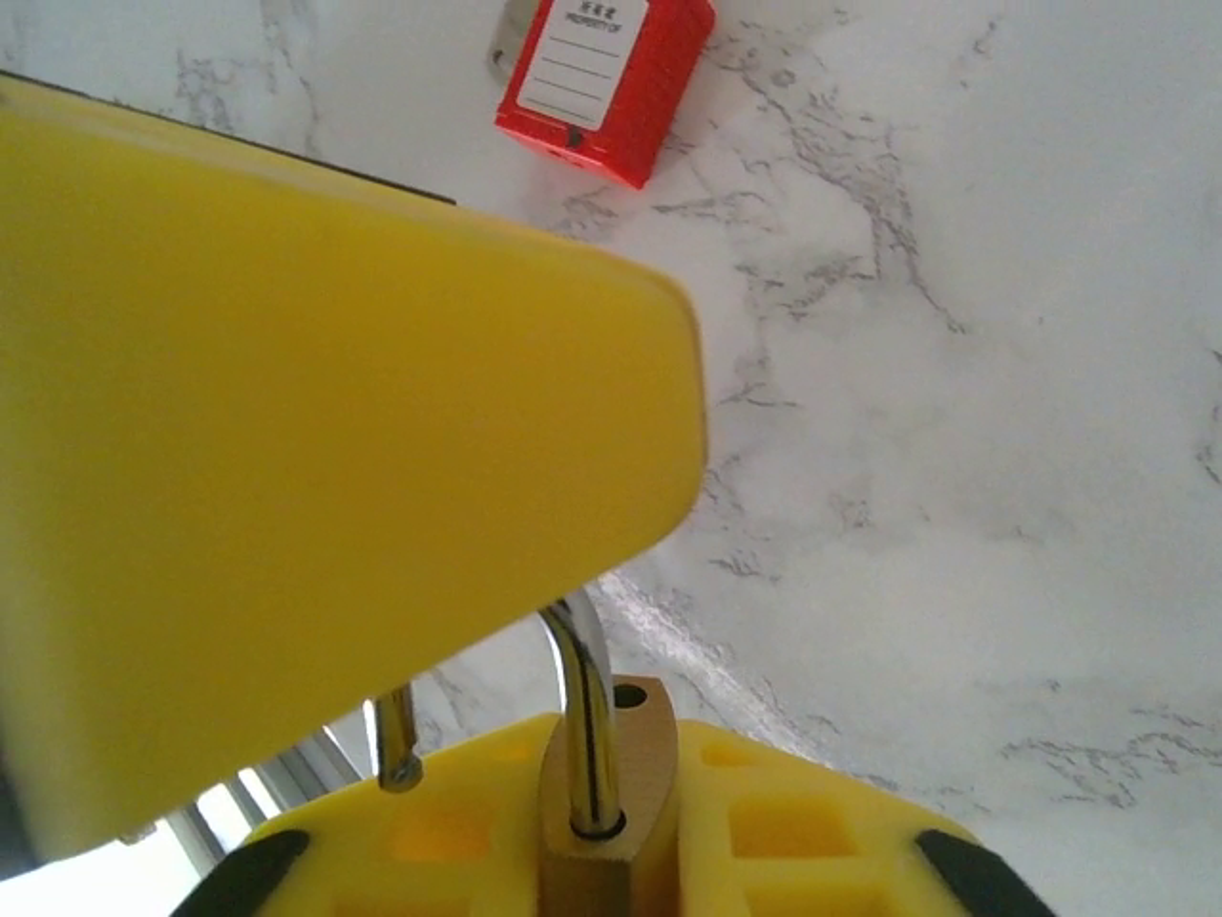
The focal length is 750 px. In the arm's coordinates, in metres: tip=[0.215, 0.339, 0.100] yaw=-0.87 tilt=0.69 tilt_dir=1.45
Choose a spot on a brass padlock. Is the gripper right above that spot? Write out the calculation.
Brass padlock: at (608, 812)
Spot straight below the gripper: (808, 643)
Gap right in the image ≈ 0.012 m (measured parallel to the ground, though from here the point appears left of the landing spot)
Gap up in the image ≈ 0.003 m
Image right, in the arm's axes = (cos(yaw), sin(yaw)) = (cos(-0.87), sin(-0.87)) = (0.645, -0.764)
Image up, in the arm's axes = (-sin(yaw), cos(yaw)) = (0.764, 0.645)
Move = gap right × image right + gap up × image up = 0.012 × (0.645, -0.764) + 0.003 × (0.764, 0.645) = (0.010, -0.007) m
Goal = tip + move = (0.215, 0.339) + (0.010, -0.007) = (0.225, 0.332) m
Length of the move = √(0.010² + (-0.007)²) = 0.012 m
Lined up (within 0.02 m)? 0.012 < 0.02, so yes
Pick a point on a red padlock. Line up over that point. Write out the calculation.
Red padlock: at (602, 79)
Spot straight below the gripper: (808, 643)
Gap right in the image ≈ -0.039 m
Gap up in the image ≈ 0.130 m
Image right, in the arm's axes = (cos(yaw), sin(yaw)) = (cos(-0.87), sin(-0.87)) = (0.645, -0.764)
Image up, in the arm's axes = (-sin(yaw), cos(yaw)) = (0.764, 0.645)
Move = gap right × image right + gap up × image up = -0.039 × (0.645, -0.764) + 0.130 × (0.764, 0.645) = (0.074, 0.114) m
Goal = tip + move = (0.215, 0.339) + (0.074, 0.114) = (0.289, 0.453) m
Length of the move = √(0.074² + 0.114²) = 0.136 m
Lined up before moving (within 0.02 m)? 0.136 ≥ 0.02, so no
